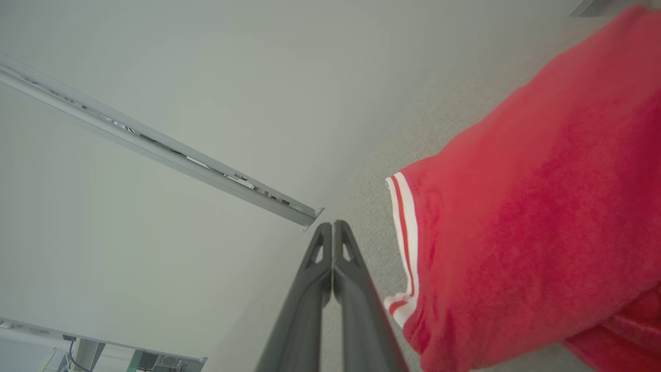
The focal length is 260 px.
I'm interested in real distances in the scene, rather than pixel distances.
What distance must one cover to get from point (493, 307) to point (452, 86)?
11.48 inches

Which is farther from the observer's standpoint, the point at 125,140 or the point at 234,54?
the point at 125,140

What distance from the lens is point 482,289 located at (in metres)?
0.102

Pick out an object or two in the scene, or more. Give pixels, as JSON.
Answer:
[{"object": "garment", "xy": [543, 217]}]

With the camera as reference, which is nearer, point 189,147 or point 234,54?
point 234,54

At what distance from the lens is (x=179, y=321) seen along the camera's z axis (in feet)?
3.456

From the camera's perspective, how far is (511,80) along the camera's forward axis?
235 millimetres

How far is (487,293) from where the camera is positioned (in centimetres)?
10.1

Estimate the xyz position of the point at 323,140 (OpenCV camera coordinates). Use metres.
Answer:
(-0.017, -0.175, 0.674)

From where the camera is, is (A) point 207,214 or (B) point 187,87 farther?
(A) point 207,214

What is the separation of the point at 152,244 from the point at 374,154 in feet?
2.553

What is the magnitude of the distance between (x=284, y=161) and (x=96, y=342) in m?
1.217

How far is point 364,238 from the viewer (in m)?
0.300

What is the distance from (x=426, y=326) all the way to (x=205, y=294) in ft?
3.421

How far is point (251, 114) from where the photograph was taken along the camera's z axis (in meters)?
0.615

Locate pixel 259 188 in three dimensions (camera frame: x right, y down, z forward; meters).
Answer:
(-0.206, -0.054, 0.745)

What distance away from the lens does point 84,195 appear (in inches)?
26.51

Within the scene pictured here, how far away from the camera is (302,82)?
1.921ft
